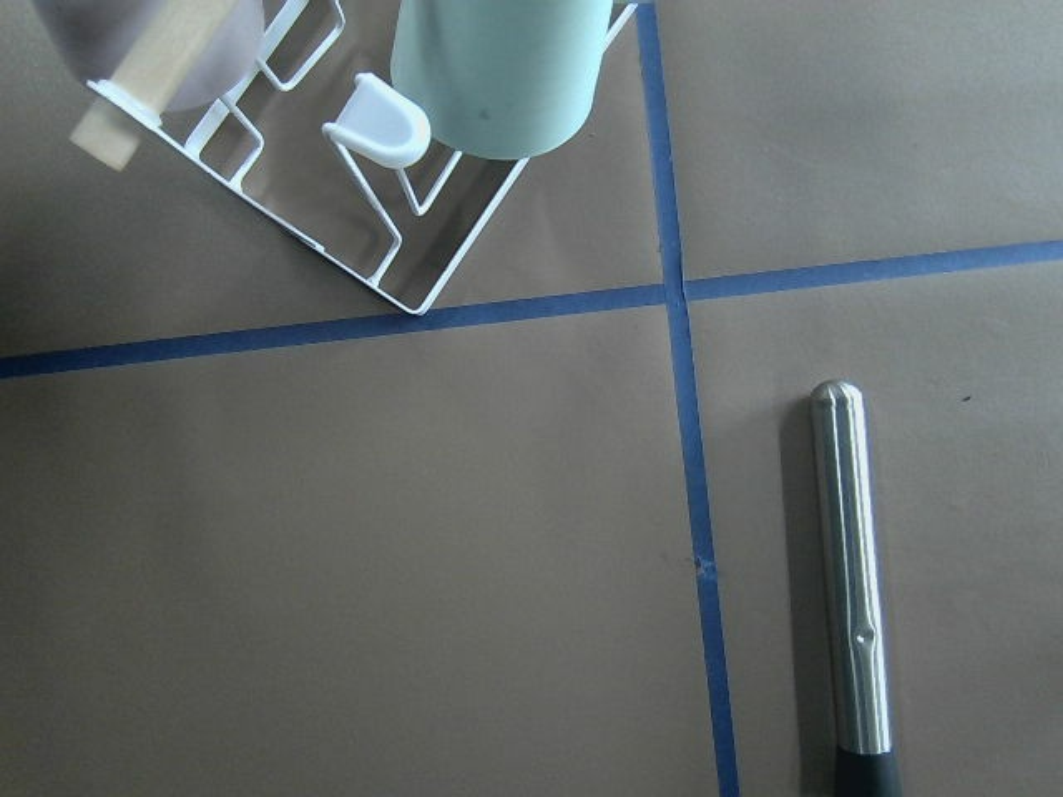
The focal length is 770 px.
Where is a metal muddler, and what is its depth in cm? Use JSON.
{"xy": [866, 764], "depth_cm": 35.7}
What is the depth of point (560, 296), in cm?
36.7
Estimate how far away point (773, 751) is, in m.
0.374
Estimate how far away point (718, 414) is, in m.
0.369
